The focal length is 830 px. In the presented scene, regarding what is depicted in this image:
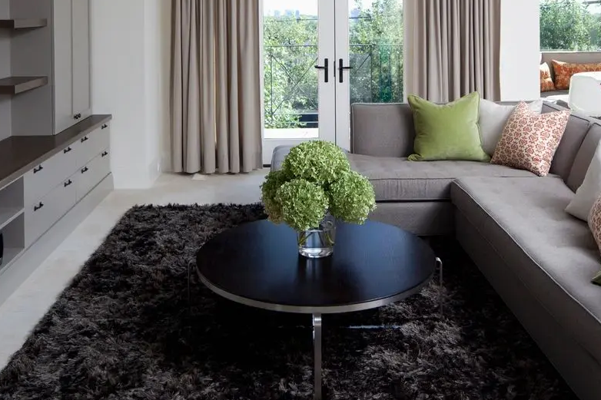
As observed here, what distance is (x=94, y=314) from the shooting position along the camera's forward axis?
11.4ft

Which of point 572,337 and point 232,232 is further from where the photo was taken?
point 232,232

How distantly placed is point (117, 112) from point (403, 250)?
11.4ft

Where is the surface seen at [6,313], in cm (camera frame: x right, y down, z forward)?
(-126, 49, 356)

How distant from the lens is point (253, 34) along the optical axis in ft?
21.6

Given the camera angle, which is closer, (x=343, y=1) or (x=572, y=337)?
(x=572, y=337)

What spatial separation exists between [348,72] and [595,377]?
4.85m

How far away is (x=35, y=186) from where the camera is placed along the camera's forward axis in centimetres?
422

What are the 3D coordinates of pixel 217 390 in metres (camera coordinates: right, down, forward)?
(-0.27, 0.62, 2.73)

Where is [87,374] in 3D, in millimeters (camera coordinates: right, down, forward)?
(-727, 594, 2846)

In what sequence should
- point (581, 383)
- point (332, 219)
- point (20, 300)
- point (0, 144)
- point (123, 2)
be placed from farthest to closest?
point (123, 2), point (0, 144), point (20, 300), point (332, 219), point (581, 383)

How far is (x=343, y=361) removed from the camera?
9.71 feet

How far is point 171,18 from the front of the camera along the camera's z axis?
6600 millimetres

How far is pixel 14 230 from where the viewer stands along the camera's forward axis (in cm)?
397

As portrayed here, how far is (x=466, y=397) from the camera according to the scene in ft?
8.69

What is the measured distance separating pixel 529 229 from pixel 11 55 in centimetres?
330

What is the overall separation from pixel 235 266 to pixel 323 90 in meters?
4.09

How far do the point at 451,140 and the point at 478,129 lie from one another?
0.25 meters

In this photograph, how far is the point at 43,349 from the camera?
10.1 ft

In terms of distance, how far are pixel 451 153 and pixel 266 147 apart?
2501mm

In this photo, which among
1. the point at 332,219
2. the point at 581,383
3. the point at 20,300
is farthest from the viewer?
the point at 20,300

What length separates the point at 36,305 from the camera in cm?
366

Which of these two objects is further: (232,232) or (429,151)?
(429,151)
